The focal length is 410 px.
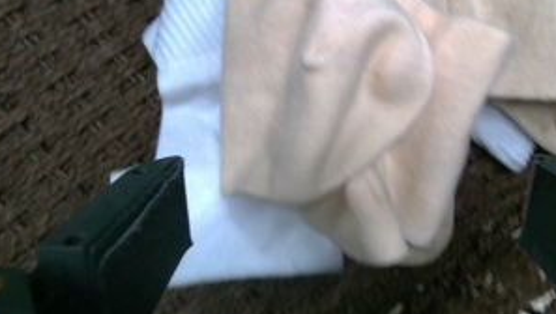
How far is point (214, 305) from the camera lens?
0.582 feet

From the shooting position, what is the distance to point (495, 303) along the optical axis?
0.148 metres

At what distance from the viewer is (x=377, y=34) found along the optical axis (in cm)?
12.2

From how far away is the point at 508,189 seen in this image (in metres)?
0.190

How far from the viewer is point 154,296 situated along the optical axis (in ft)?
0.269

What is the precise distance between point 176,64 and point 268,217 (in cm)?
7.1

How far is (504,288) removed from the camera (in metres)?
0.150

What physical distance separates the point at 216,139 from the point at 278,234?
47 mm

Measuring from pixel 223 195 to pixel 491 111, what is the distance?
0.126m

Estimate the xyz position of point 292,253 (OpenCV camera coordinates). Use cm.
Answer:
(0.6, 3.9, 16.5)

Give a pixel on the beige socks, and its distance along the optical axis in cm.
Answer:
(360, 103), 13.0 cm

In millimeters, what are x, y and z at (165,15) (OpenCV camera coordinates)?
(-43, -55, 160)

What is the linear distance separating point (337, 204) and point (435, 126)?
0.139 ft

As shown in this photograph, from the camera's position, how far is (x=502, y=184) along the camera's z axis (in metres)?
0.190

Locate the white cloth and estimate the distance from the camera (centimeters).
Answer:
(203,103), 17.3 centimeters

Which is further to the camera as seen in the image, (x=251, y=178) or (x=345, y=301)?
(x=345, y=301)

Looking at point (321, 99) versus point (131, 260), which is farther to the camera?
point (321, 99)

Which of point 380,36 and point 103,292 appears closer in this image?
point 103,292

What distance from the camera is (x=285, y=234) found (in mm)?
166
